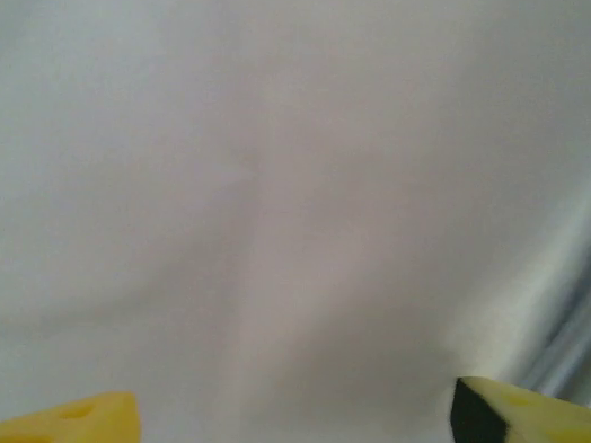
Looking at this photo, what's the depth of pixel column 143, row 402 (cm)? Around 15.1 cm.
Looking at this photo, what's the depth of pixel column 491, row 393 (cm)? Around 7.8 cm.
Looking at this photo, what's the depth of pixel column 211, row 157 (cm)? Around 16.1 cm.
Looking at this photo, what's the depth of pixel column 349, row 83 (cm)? Around 17.9 cm.
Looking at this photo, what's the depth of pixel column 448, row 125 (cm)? Around 19.4 cm.
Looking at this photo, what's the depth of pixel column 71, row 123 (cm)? Around 14.6 cm.
